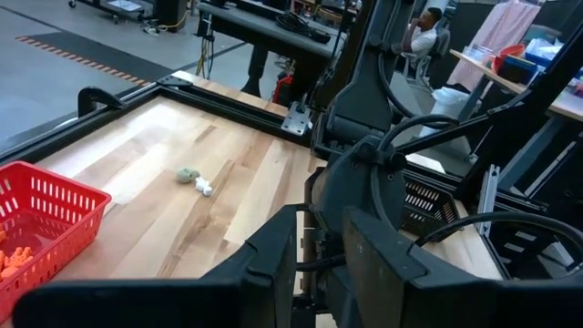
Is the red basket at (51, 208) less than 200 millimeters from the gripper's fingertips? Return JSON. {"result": false}
